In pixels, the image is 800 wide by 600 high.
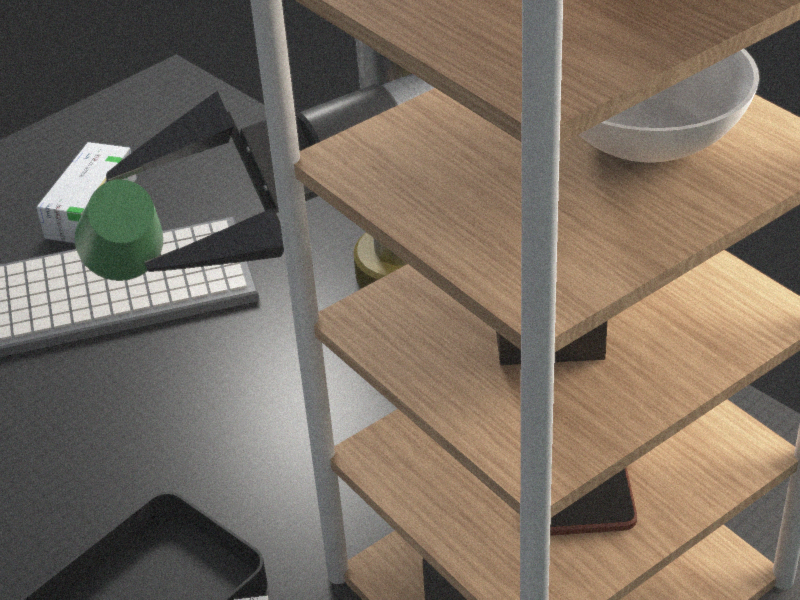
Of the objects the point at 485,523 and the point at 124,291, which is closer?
the point at 485,523

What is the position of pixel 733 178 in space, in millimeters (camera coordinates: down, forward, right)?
(-71, 834, 195)

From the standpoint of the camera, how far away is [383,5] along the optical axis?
29.33 inches

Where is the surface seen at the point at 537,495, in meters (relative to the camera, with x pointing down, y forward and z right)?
(0.109, 0.792, 0.076)

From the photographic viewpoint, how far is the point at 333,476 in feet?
3.45

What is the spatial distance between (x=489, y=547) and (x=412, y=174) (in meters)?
0.27

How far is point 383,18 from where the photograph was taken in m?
0.73

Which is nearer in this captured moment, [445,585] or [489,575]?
[489,575]

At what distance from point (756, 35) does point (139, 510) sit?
0.67m

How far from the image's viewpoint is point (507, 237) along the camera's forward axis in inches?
31.59

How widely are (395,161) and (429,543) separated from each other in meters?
0.27

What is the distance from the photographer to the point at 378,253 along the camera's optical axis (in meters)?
1.38

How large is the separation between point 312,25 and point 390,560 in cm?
244.7

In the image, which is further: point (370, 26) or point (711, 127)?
point (711, 127)

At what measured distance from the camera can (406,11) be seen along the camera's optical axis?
73.9 centimetres

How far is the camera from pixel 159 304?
4.517ft

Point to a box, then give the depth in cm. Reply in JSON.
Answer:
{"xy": [77, 189], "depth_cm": 148.5}

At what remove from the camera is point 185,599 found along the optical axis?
1.12 metres
